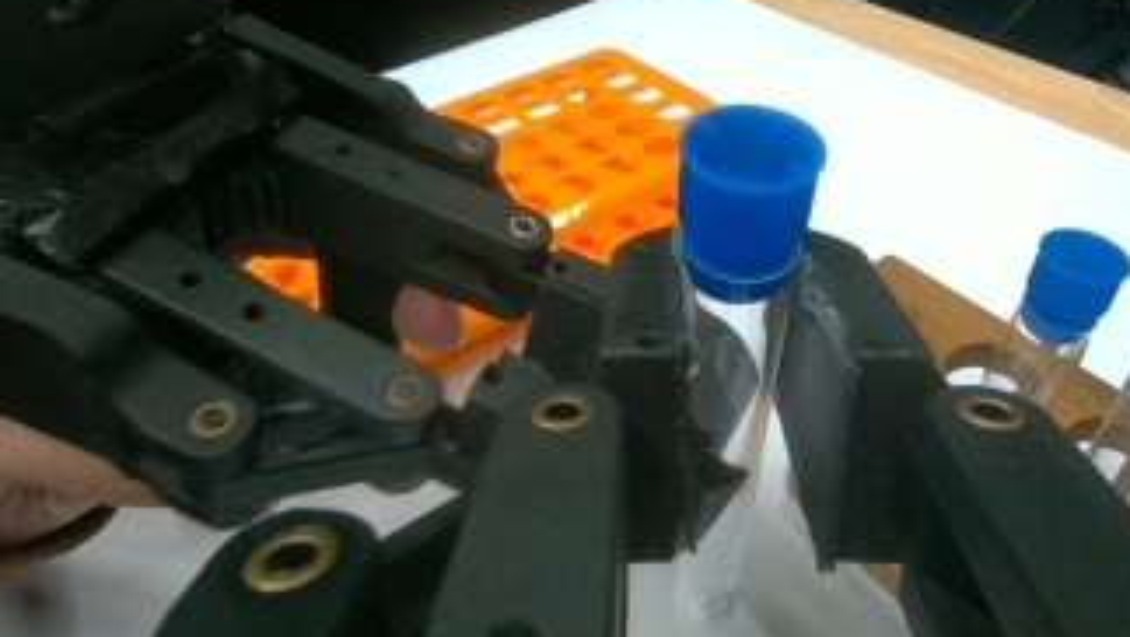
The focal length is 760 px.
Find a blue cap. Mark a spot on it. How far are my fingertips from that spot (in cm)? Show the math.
Where the fingertips would meet: at (716, 299), depth ≈ 11.2 cm
Blue cap: at (753, 152), depth ≈ 7.3 cm
Ahead = object depth - fingertip depth = 7.3 - 11.2 = -3.9 cm
Right of the fingertips ≈ 0.1 cm
Down from the fingertips ≈ -1.6 cm
Total distance = √(ahead² + right² + down²) = √((-3.9)² + 0.1² + (-1.6)²) = 4.2 cm
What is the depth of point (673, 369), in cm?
7.3
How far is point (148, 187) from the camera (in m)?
0.115
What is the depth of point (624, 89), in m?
0.382
